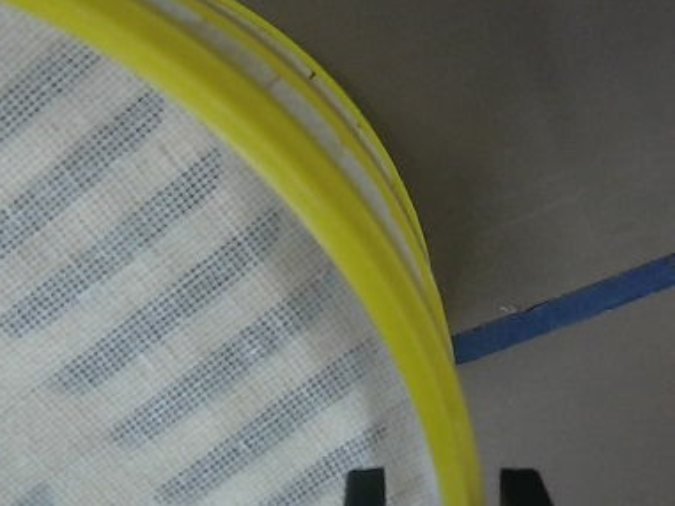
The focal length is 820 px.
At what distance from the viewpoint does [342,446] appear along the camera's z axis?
0.170 meters

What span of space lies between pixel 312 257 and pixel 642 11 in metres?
0.132

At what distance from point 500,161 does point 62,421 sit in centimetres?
13.8

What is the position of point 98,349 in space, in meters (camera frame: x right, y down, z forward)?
(-0.048, 0.019, 0.169)

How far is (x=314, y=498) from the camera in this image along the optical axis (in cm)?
17.5

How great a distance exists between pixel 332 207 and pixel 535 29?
13.0 centimetres

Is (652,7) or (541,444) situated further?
(541,444)

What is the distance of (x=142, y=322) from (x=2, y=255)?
0.030 meters

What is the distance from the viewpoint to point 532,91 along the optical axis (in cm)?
23.3

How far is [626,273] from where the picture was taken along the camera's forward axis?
9.77 inches

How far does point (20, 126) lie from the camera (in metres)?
0.154

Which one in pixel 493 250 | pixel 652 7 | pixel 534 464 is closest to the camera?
pixel 652 7

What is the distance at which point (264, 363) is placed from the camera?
0.549 feet

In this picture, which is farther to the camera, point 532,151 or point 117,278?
point 532,151

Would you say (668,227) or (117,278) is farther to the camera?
(668,227)

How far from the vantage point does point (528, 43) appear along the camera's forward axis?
0.230 meters

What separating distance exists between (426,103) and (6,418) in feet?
0.445

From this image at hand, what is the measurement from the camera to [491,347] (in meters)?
0.256

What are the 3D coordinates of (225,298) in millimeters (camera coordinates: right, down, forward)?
(-22, 9, 164)

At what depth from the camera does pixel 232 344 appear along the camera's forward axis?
0.166 m

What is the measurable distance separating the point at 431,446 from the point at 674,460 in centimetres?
16.4

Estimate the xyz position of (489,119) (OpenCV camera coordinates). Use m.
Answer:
(0.044, -0.039, 0.236)

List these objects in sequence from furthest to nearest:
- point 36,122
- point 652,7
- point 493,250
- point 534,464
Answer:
point 534,464 → point 493,250 → point 652,7 → point 36,122
